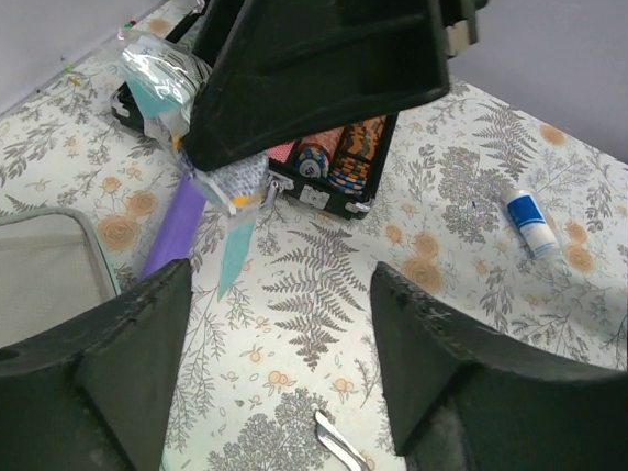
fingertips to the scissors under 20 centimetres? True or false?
False
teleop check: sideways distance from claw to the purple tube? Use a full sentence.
Taken left-right from the claw, the purple tube is located 9.6 centimetres to the left.
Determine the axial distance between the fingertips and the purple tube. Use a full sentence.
In the pointing direction, the distance still to close between the jaws and the purple tube is 16.7 centimetres.
